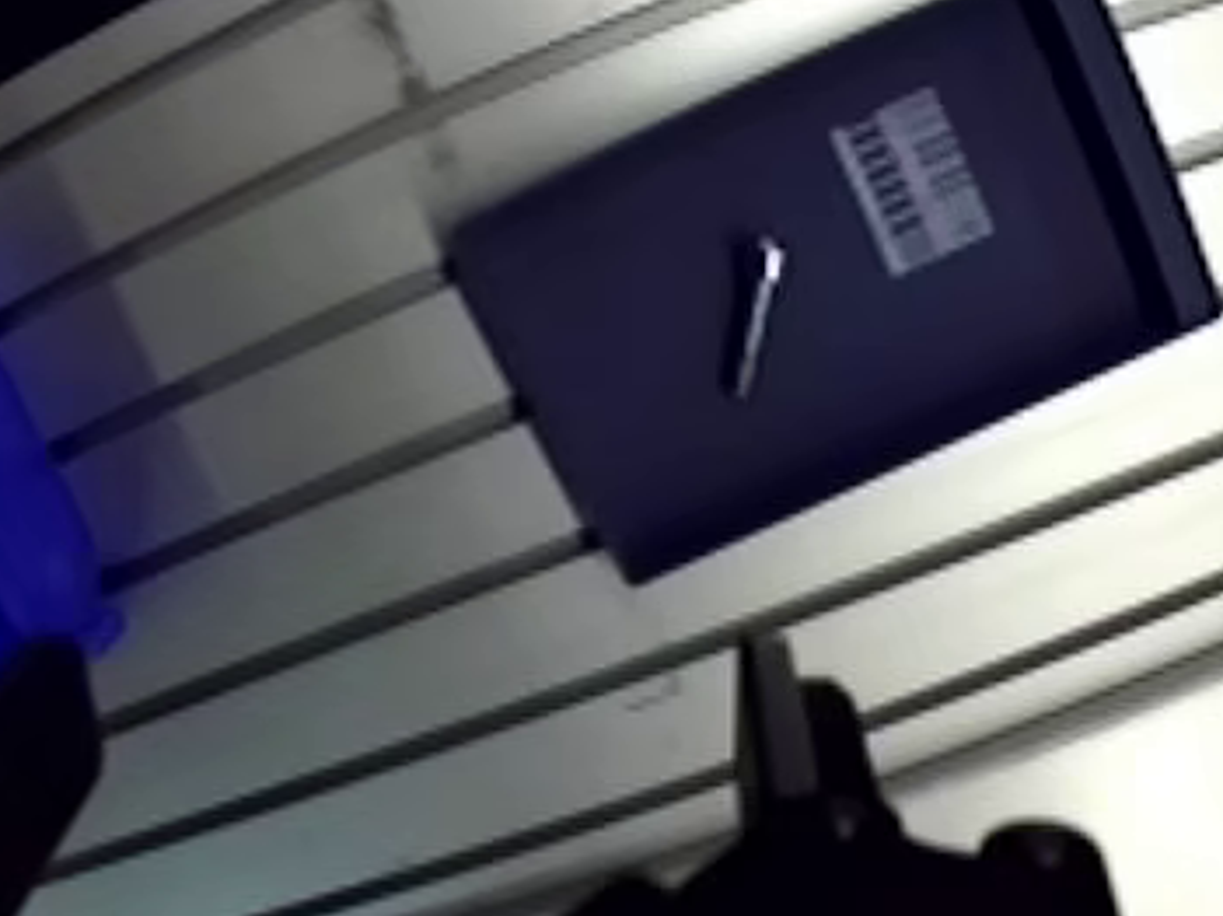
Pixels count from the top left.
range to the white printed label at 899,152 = 0.401 meters.
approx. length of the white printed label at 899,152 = 0.051 meters.
